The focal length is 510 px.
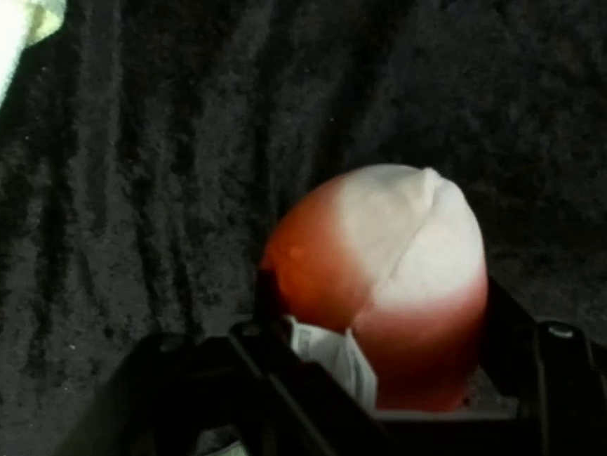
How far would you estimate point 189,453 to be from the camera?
0.383 ft

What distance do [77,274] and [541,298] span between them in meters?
0.19

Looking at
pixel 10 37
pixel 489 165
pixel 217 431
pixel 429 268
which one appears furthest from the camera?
pixel 217 431

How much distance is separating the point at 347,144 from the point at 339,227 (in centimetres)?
6.2

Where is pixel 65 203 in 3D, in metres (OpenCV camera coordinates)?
(-0.094, -0.010, 0.199)

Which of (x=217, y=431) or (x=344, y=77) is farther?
(x=217, y=431)

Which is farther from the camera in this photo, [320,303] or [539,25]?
[539,25]

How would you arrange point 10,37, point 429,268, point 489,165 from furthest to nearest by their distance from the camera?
point 489,165 > point 10,37 > point 429,268

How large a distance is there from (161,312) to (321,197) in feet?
0.34

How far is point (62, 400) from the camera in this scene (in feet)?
0.75

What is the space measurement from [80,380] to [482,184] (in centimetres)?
18.9

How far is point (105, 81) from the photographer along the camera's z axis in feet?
0.61

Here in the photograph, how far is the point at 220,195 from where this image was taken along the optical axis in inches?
7.82

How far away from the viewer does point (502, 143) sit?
19.3 cm

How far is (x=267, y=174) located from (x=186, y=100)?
0.133 feet

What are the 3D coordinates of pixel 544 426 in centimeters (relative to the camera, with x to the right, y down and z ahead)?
(3.9, 3.2, 8.6)

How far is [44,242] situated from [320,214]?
0.415ft

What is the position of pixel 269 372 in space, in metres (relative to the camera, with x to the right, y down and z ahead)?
(-0.007, 0.028, 0.101)

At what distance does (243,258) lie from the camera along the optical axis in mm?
207

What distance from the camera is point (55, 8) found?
16.5 cm

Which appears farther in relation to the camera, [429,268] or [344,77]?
[344,77]

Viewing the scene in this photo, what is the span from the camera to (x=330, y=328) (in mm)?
132

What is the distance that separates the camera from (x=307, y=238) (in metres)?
0.14
